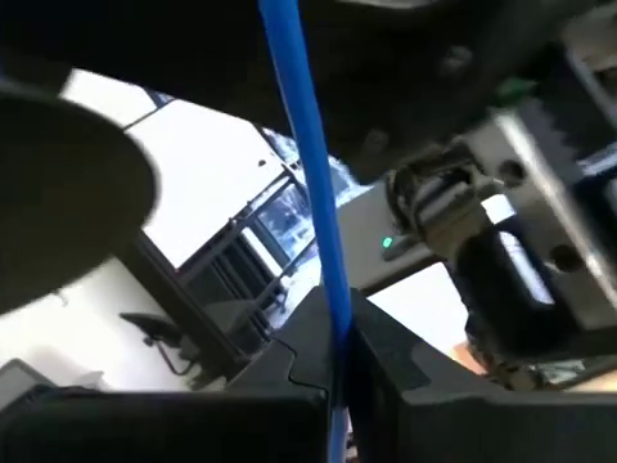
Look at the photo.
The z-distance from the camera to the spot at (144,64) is 0.07m.
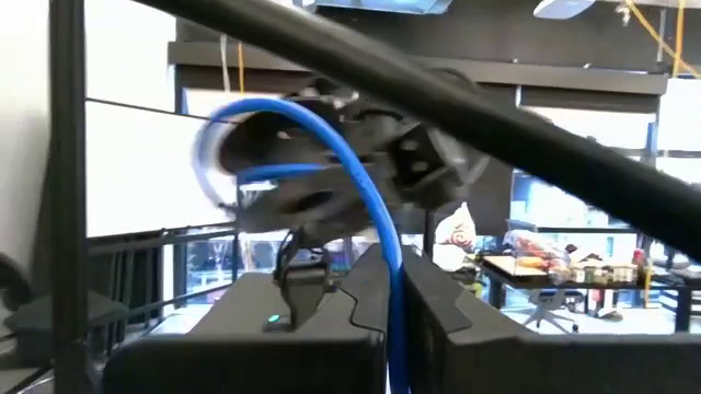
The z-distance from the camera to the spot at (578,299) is 3.17m.
